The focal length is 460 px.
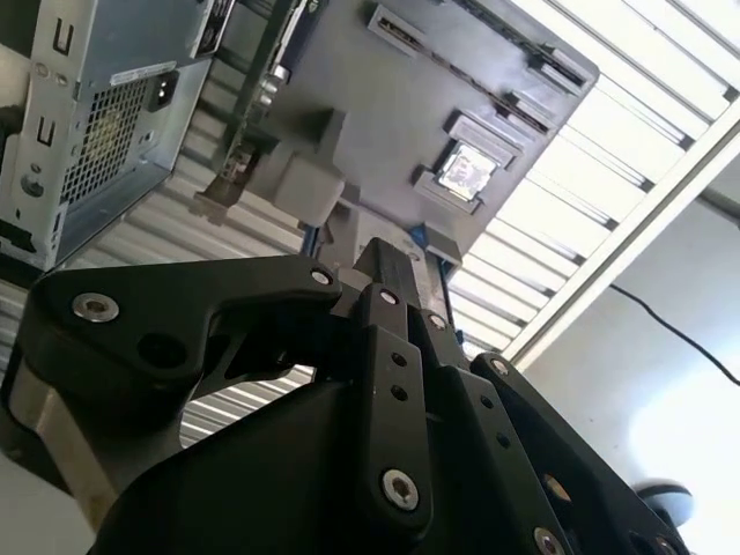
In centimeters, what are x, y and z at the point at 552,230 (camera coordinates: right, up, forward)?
(15.4, 3.9, 38.5)

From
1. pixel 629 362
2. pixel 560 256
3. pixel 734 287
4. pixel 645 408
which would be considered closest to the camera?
pixel 560 256

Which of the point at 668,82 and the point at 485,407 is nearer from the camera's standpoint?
the point at 485,407

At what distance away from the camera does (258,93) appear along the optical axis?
0.254 metres

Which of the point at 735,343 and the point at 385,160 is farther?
the point at 735,343

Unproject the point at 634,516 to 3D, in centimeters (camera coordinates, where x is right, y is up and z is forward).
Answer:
(4.8, -4.3, 8.1)

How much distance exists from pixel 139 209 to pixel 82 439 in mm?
357

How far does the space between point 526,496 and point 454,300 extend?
35.8 centimetres

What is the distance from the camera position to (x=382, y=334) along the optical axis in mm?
96

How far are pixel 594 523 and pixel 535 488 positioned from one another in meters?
0.018

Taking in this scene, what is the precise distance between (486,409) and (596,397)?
59.97 inches

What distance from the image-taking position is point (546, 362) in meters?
1.343

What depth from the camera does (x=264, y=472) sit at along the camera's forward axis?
63 mm

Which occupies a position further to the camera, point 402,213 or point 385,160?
point 402,213

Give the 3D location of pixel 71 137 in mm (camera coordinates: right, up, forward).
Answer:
(-119, 56, 181)

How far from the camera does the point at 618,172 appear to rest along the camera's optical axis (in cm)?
36.0

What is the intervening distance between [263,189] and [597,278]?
300mm

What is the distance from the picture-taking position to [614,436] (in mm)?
1508

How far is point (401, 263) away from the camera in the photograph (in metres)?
0.151

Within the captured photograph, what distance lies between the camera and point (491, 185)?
0.352 m

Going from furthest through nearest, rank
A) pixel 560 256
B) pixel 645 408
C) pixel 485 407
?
1. pixel 645 408
2. pixel 560 256
3. pixel 485 407

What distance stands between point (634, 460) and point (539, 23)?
1.728 m

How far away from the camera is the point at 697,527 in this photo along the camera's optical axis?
1.851 metres
